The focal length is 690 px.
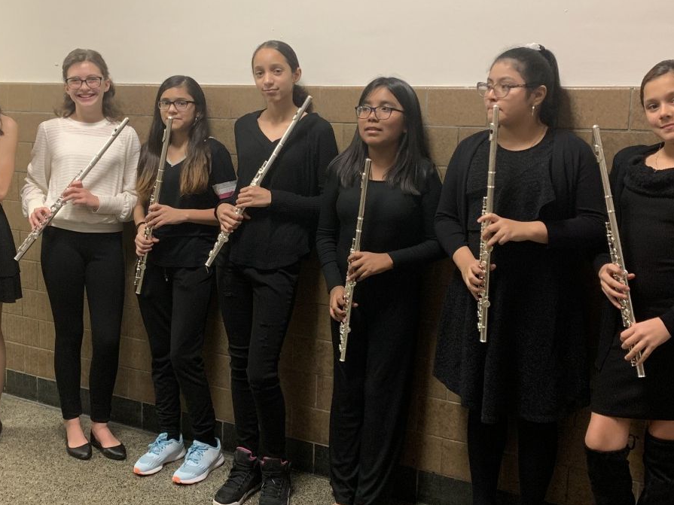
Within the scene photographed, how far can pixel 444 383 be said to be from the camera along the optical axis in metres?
2.12

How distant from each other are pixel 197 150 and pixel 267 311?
647 millimetres

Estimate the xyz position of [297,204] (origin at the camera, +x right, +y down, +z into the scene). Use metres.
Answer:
(-0.13, -0.16, 2.29)

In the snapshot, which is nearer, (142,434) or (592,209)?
(592,209)

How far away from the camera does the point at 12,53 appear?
10.1 ft

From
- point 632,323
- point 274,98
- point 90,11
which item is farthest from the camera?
point 90,11

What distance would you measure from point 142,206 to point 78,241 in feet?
0.93

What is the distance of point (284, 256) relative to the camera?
2335mm

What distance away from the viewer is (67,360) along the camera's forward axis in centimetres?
278

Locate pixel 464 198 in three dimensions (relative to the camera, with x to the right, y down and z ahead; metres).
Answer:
(0.38, -0.16, 2.05)

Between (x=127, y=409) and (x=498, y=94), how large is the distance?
2.13m

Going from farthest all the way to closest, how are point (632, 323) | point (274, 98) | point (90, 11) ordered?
point (90, 11), point (274, 98), point (632, 323)

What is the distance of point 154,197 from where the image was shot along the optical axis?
251 cm

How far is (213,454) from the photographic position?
8.81 ft

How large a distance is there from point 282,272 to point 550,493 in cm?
114

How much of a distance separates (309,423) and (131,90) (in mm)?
1531

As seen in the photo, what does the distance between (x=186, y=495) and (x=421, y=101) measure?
5.33 feet

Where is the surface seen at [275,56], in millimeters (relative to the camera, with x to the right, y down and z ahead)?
(-208, -661, 2291)

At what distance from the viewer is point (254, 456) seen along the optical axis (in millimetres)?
2522

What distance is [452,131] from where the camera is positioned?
88.5 inches

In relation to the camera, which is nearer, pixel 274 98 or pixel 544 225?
pixel 544 225

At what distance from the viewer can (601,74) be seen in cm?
203

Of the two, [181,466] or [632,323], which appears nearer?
[632,323]
